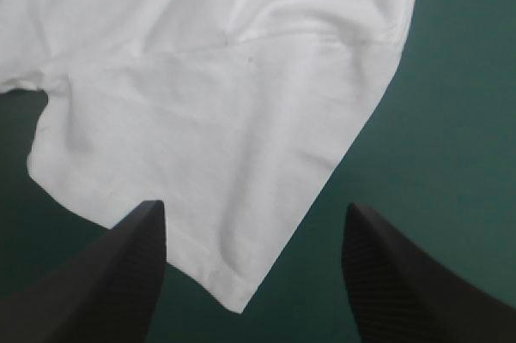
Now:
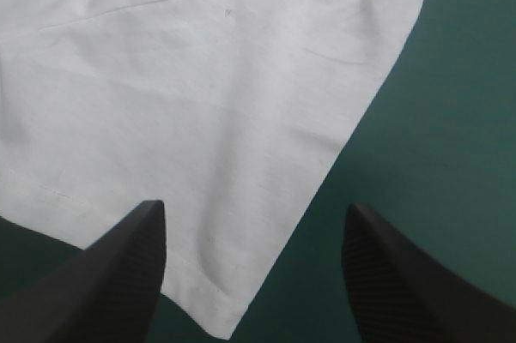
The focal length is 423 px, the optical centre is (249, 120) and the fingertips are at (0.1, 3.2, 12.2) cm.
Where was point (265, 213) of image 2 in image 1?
[273, 215]
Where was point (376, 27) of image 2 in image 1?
[363, 77]
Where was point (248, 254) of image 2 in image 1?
[259, 246]
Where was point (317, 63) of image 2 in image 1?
[318, 101]
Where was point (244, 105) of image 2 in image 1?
[260, 131]
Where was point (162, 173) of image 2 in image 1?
[193, 180]
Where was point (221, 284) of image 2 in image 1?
[236, 269]
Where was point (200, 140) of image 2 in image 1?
[224, 156]
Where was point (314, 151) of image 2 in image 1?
[314, 168]
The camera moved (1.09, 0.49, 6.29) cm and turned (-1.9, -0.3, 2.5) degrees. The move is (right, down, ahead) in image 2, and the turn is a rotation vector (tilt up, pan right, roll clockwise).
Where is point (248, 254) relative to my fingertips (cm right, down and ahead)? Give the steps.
In image 1: (259, 246)
Lens distortion: small
Corrected for the turn = (259, 246) rotated by (1.9, 0.3, -2.5) degrees = (266, 230)
Shift in y = 230 - 254 = -24 px
Pixels from centre = 230 - 120 = 110 px
Depth = (focal length · move down - pixels from centre · move ahead) / shift = (423 · 0.49 - 110 · 6.29) / (-24) = (207.27 - 691.9) / (-24) = -484.63 / (-24) = 20.2 cm
Right of the camera = (x - centre x) · depth / focal length = (248 - 249) · 20.2 / 423 = 0.0 cm
Down from the camera = (y - centre y) · depth / focal length = (254 - 120) · 20.2 / 423 = 6.4 cm
Offset = (right, down, depth) - fingertips = (0.0, 6.4, 20.2) - (0.1, 3.2, 12.2) = (-0.1, 3.2, 8.0) cm
Would closing now pinch that exact spot? no
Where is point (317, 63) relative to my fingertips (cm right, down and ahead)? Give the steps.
In image 1: (318, 101)
Lens distortion: small
Corrected for the turn = (318, 101) rotated by (1.9, 0.3, -2.5) degrees = (319, 84)
Shift in y = 84 - 63 = 21 px
Pixels from centre = 84 - 120 = -36 px
Depth = (focal length · move down - pixels from centre · move ahead) / shift = (423 · 0.49 - (-36) · 6.29) / 21 = (207.27 - (-226.44)) / 21 = 433.71 / 21 = 20.7 cm
Right of the camera = (x - centre x) · depth / focal length = (317 - 249) · 20.7 / 423 = 3.3 cm
Down from the camera = (y - centre y) · depth / focal length = (63 - 120) · 20.7 / 423 = -2.8 cm
Offset = (right, down, depth) - fingertips = (3.3, -2.8, 20.7) - (0.1, 3.2, 12.2) = (3.2, -6.0, 8.5) cm
Would closing now pinch that exact spot? no
